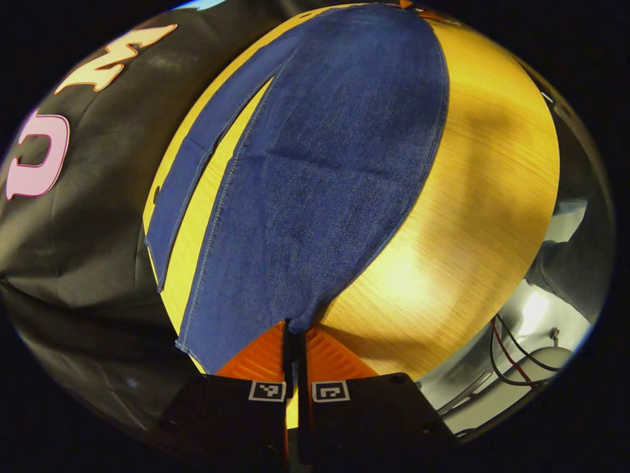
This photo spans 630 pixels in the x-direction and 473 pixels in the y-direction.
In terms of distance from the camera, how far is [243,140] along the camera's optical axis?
0.754 feet

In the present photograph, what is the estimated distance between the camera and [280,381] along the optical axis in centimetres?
7.2

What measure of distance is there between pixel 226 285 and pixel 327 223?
13.6cm

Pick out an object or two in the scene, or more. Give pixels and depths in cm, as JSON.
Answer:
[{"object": "wooden table", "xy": [471, 197], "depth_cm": 9.6}]

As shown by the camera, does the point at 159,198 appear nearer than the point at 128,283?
Yes

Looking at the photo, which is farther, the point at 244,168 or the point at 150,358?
the point at 150,358

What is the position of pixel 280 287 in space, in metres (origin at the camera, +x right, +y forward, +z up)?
(-0.027, 0.160, -0.046)

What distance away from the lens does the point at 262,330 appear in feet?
0.538

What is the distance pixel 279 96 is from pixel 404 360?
31.9cm

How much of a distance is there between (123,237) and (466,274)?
880 mm

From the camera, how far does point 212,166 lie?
276 millimetres

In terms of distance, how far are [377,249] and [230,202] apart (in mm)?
174

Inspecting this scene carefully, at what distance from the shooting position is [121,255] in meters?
0.530

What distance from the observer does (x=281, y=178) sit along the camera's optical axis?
0.177 meters

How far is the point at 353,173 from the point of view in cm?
13.9

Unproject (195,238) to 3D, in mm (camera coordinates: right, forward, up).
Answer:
(-175, 272, -2)

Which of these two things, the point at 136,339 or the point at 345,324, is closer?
the point at 345,324

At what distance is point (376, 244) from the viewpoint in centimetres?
12.5
